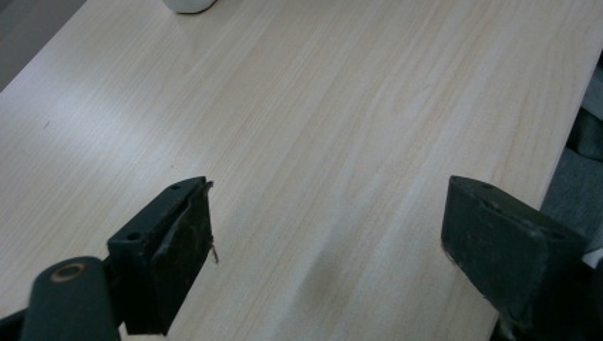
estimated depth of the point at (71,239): 20.5 cm
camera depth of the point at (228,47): 23.8 cm
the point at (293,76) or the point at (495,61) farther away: The point at (293,76)
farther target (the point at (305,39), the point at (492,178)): The point at (305,39)
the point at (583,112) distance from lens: 11.6 cm
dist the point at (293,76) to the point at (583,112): 14.0 cm
